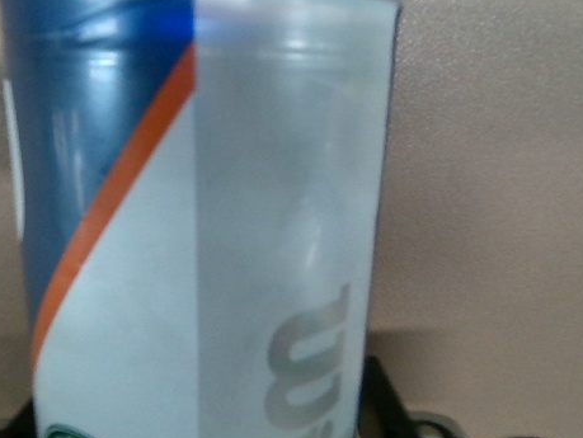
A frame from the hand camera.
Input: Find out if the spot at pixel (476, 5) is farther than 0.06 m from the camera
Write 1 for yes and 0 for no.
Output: 1
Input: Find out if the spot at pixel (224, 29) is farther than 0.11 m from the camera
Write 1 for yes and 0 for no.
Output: 0
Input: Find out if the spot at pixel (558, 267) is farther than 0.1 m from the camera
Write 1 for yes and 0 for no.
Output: 1
